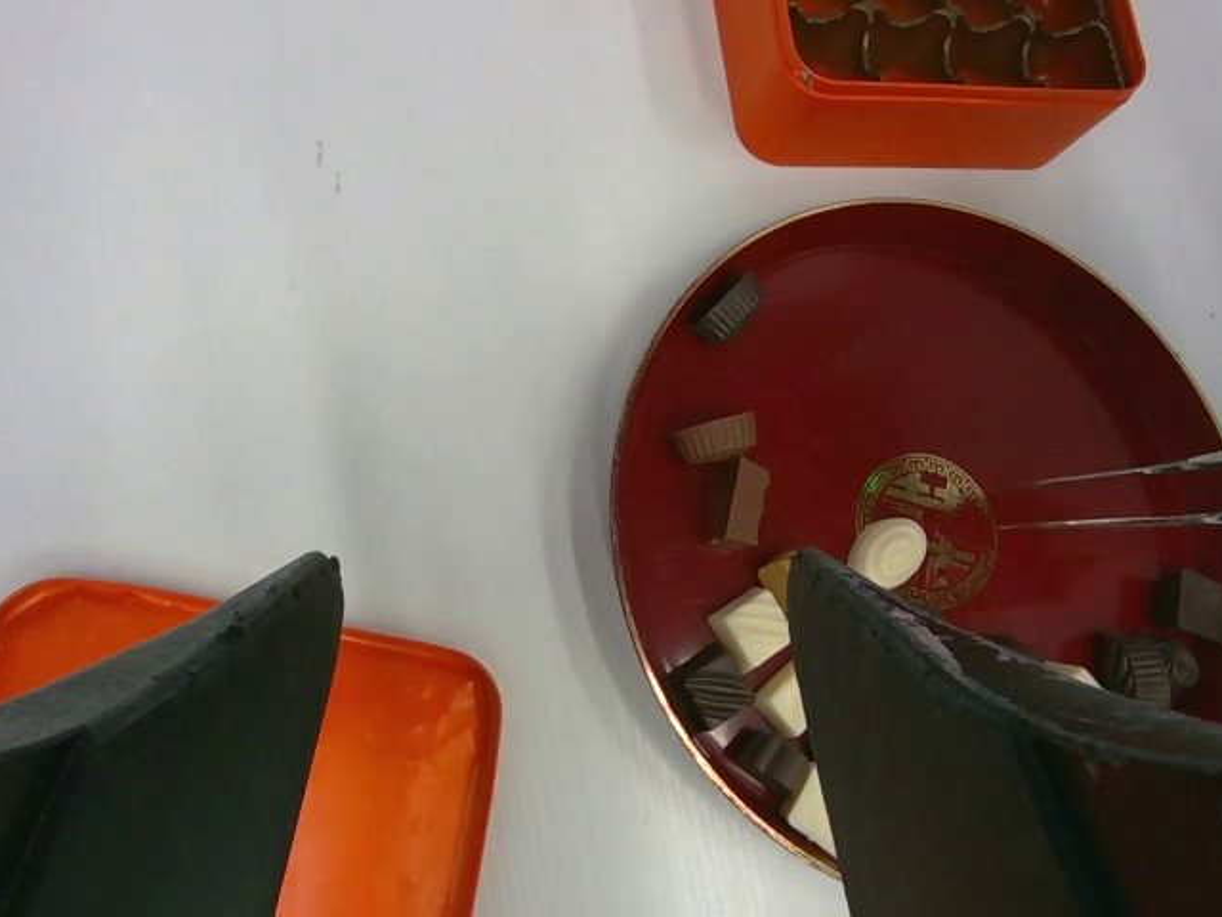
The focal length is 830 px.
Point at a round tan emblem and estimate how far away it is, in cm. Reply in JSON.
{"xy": [921, 488], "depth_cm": 37.2}
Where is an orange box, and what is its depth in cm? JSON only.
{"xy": [814, 119], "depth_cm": 37.1}
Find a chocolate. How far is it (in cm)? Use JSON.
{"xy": [1192, 597], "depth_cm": 36.7}
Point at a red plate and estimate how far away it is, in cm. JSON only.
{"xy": [949, 371], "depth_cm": 39.1}
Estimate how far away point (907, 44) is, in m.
0.379
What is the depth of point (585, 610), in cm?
33.5
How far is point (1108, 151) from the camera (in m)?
0.444
